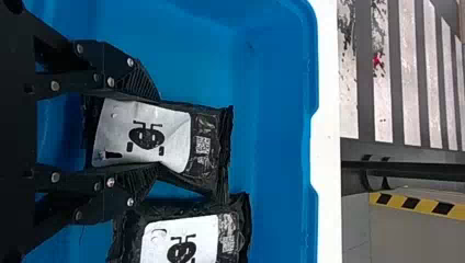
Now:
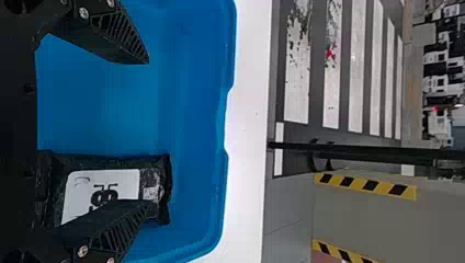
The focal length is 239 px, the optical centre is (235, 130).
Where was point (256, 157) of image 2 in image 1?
[331, 187]
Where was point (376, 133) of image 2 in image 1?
[438, 145]
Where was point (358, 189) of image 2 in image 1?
[426, 211]
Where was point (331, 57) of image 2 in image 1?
[379, 66]
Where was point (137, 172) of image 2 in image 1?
[215, 219]
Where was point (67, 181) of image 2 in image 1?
[143, 234]
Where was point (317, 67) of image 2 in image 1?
[364, 77]
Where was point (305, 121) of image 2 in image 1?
[355, 135]
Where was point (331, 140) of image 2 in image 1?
[386, 156]
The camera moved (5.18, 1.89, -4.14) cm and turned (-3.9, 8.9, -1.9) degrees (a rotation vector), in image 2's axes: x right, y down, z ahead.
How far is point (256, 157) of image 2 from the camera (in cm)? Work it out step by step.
Match in image 1: (331, 187)
Lens distortion: small
Without the rotation = (331, 187) rotated by (3.9, -8.9, 1.9) degrees = (288, 170)
Disparity in x = 288 - 256 = 32 px
Pixels from centre = 288 - 235 = 53 px
Depth = (focal length · move right - pixels from centre · move ahead) / disparity = (239 · 5.18 - 53 · (-4.14)) / 32 = (1238.02 - (-219.42)) / 32 = 1457.44 / 32 = 45.5 cm
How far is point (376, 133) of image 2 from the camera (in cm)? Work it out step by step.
Match in image 1: (438, 145)
Lens distortion: small
Without the rotation = (438, 145) rotated by (3.9, -8.9, 1.9) degrees = (380, 133)
Disparity in x = 380 - 376 = 4 px, too small to triangulate
Depth by eye ≈ 390.5 cm
